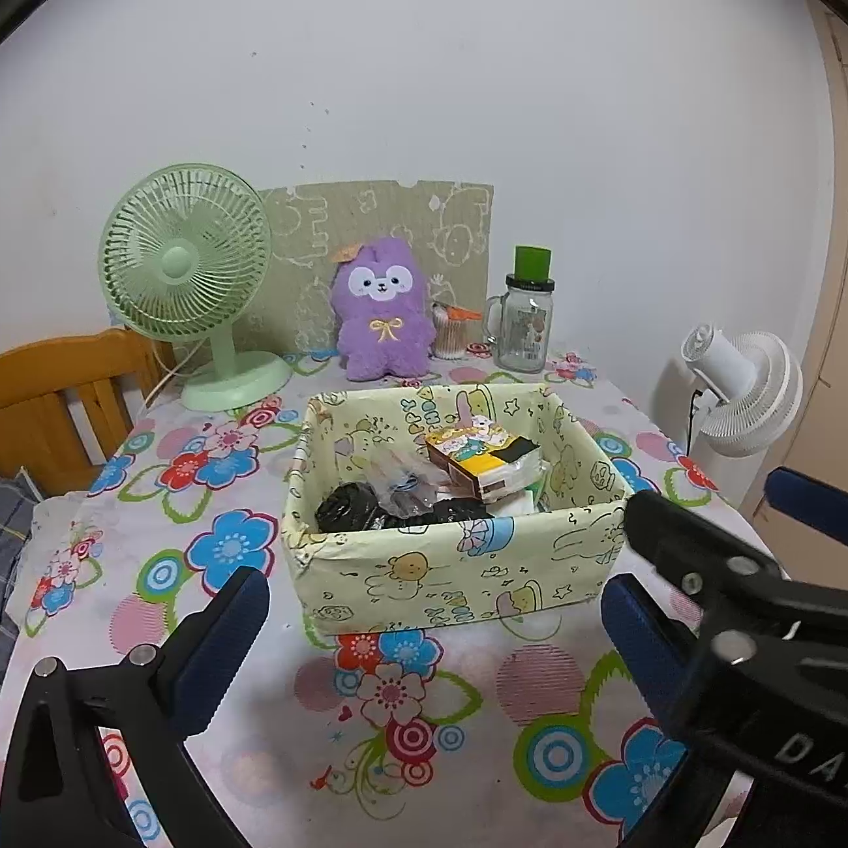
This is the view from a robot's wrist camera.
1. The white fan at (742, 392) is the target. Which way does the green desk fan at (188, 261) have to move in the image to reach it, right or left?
Right.
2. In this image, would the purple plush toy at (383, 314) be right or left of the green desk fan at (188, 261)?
Right.
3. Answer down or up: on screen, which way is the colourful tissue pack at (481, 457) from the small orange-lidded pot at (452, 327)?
Down.
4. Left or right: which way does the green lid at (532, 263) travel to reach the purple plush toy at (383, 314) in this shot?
Left.
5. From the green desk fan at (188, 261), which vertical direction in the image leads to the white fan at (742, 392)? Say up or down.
Down.
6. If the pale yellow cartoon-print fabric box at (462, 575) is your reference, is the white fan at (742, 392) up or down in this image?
Up.
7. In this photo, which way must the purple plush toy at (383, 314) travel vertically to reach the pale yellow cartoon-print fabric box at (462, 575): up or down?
Down.
